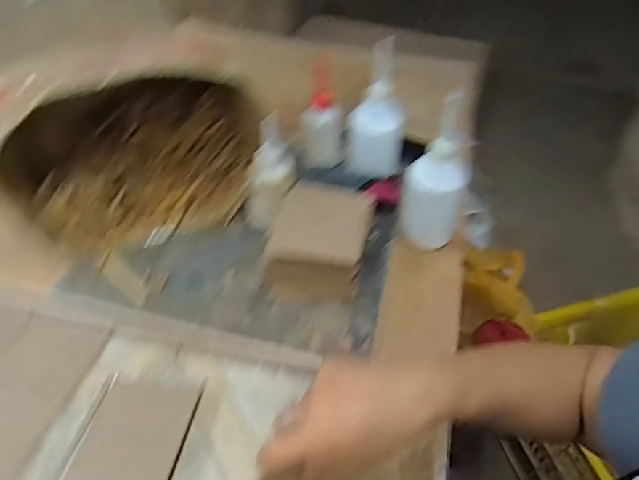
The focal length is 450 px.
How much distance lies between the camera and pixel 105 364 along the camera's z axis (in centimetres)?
48.8

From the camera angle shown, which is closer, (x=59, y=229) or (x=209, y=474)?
(x=209, y=474)

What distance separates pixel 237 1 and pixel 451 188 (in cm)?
159.5

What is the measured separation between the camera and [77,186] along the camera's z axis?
592 millimetres

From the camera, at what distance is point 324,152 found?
69.0 centimetres

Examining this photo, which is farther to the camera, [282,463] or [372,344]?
[372,344]

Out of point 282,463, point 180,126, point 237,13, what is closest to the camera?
point 282,463

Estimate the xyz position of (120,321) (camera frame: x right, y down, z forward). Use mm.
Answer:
(-227, 93, 512)

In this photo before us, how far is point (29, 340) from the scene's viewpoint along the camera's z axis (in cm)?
54.1

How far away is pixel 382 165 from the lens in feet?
2.216

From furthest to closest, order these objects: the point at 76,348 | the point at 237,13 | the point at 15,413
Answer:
the point at 237,13 > the point at 76,348 > the point at 15,413

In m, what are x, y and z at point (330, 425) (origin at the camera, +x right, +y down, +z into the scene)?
(0.008, 0.131, 0.316)

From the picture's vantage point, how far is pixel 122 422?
444mm

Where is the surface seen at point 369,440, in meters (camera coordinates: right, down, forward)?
(0.035, 0.143, 0.319)

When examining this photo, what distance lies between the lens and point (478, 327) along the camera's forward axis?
808mm

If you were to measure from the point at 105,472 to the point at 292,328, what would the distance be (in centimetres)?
22.8

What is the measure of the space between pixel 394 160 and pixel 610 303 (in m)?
0.740

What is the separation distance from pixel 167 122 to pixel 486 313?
24.17 inches

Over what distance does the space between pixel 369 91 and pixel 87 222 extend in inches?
16.04

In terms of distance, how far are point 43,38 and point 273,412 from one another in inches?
52.69

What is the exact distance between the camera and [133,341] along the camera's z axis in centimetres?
50.1

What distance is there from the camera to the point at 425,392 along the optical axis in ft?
1.116

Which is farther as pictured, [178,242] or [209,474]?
[178,242]
